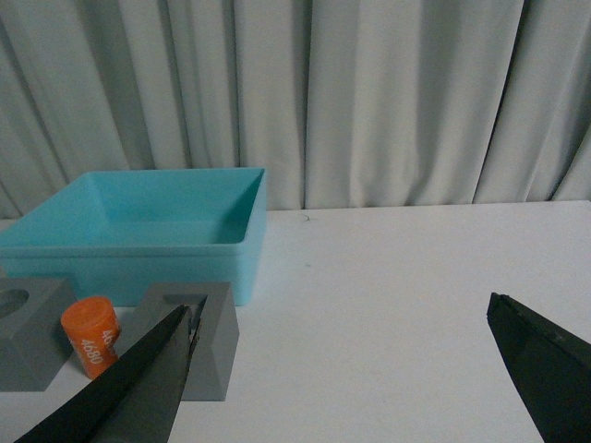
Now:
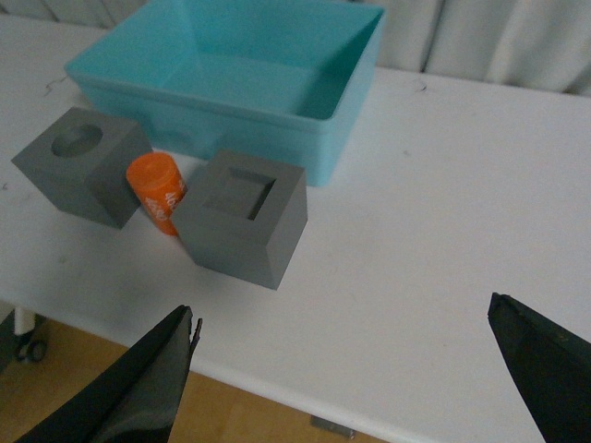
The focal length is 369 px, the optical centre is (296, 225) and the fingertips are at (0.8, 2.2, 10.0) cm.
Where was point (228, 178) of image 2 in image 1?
[163, 304]
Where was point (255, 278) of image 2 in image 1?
[202, 392]
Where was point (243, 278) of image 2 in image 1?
[191, 399]
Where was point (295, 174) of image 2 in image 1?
[223, 287]
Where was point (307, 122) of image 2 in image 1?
[223, 247]
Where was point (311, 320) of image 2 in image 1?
[264, 417]
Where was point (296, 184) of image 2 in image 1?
[226, 293]
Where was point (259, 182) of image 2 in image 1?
[192, 303]
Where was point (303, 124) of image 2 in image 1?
[221, 249]
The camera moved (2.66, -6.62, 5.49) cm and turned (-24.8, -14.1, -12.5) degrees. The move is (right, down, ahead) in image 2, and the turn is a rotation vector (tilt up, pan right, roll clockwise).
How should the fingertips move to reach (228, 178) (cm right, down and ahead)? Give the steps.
Same point in image 1: (163, 304)
Lens distortion: small
With the camera's turn undone = (163, 304) rotated by (24.8, 14.1, 12.5) degrees = (262, 122)
Parallax in y = 122 - 178 = -56 px
Pixels from centre = 122 - 225 = -103 px
Depth = (focal length × move down - pixels from centre × move ahead) / parallax = (369 × (-6.62) - (-103) × 5.49) / (-56) = (-2442.78 - (-565.47)) / (-56) = -1877.31 / (-56) = 33.5 cm
Right of the camera = (x - centre x) × depth / focal length = (228 - 296) × 33.5 / 369 = -6.2 cm
Down from the camera = (y - centre y) × depth / focal length = (178 - 225) × 33.5 / 369 = -4.3 cm
From the fingertips = (right, down, depth) - fingertips = (-6.2, -4.3, 33.5) - (0.8, 2.2, 10.0) = (-7.0, -6.5, 23.5) cm
Would the fingertips close on that exact spot? no
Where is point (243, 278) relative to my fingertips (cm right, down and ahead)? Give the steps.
Same point in image 1: (191, 399)
Lens distortion: small
With the camera's turn undone = (191, 399) rotated by (24.8, 14.1, 12.5) degrees = (276, 211)
Parallax in y = 211 - 278 = -67 px
Pixels from centre = 211 - 225 = -14 px
Depth = (focal length × move down - pixels from centre × move ahead) / parallax = (369 × (-6.62) - (-14) × 5.49) / (-67) = (-2442.78 - (-76.86)) / (-67) = -2365.92 / (-67) = 35.3 cm
Right of the camera = (x - centre x) × depth / focal length = (243 - 296) × 35.3 / 369 = -5.1 cm
Down from the camera = (y - centre y) × depth / focal length = (278 - 225) × 35.3 / 369 = 5.1 cm
From the fingertips = (right, down, depth) - fingertips = (-5.1, 5.1, 35.3) - (0.8, 2.2, 10.0) = (-5.9, 2.9, 25.3) cm
Would the fingertips close on that exact spot? no
